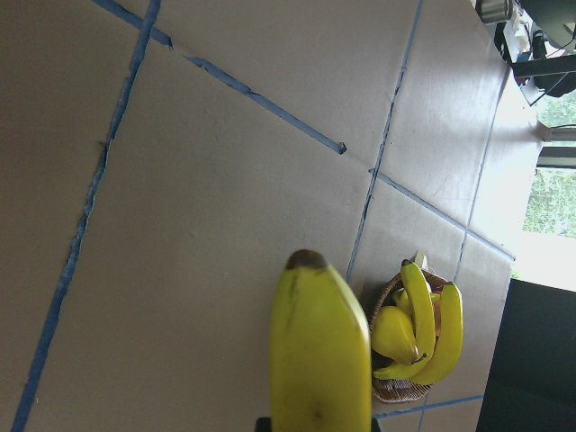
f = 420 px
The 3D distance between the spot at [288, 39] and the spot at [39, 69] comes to 271 mm.
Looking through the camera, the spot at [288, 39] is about 485 mm away.
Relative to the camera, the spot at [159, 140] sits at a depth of 389 mm.
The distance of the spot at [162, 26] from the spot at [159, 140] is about 101 mm.
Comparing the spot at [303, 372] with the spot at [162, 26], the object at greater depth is the spot at [162, 26].
